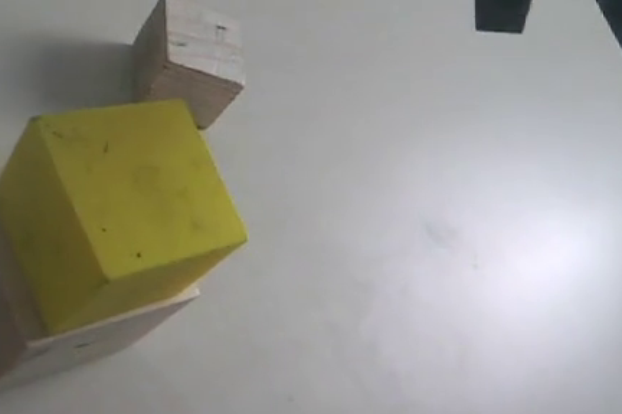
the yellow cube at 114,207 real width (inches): 3.2
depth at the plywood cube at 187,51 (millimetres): 400
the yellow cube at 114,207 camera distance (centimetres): 23.4
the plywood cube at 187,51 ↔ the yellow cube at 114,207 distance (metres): 0.201
